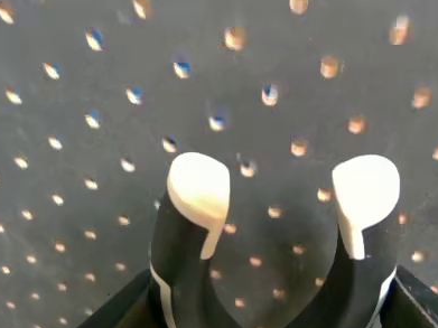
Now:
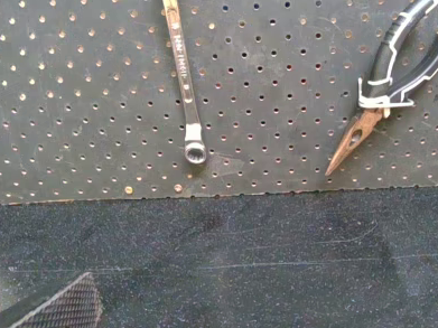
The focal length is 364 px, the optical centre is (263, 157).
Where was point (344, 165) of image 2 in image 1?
out of view
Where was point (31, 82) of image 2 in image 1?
out of view
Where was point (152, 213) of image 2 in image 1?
out of view
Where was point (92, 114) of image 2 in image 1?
out of view
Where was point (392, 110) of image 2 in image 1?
out of view
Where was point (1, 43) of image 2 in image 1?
out of view
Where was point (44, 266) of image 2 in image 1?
out of view
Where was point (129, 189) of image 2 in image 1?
out of view
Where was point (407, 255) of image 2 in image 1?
out of view
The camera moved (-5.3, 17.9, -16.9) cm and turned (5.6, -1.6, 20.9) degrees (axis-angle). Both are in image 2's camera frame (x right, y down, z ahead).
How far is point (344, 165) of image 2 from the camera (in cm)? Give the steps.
In image 1: out of view, so can't triangulate
Depth by eye: about 36.8 cm
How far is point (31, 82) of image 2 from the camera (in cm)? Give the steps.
In image 1: out of view, so can't triangulate
Depth by eye: about 32.9 cm
